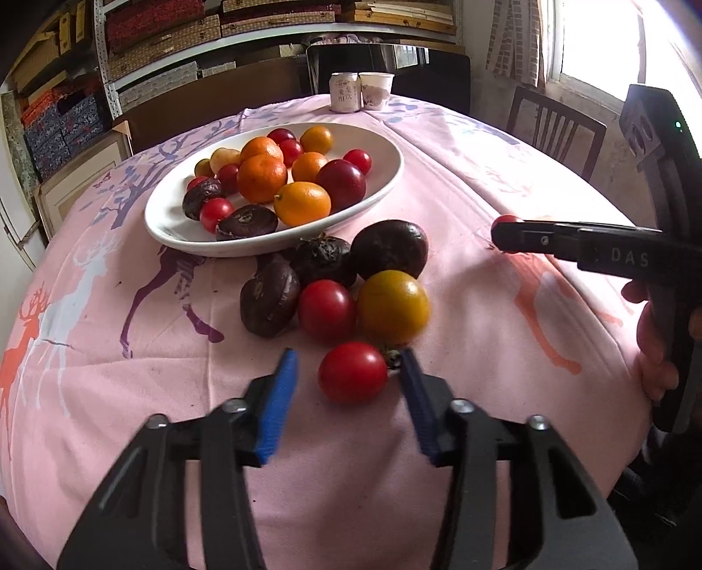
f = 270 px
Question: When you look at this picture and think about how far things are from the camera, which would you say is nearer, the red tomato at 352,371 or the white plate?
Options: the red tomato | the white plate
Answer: the red tomato

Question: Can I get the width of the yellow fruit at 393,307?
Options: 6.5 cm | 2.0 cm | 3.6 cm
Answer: 3.6 cm

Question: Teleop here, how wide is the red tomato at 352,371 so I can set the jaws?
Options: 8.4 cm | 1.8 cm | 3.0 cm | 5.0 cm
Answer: 3.0 cm

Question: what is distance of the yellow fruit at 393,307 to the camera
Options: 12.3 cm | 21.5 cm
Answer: 12.3 cm

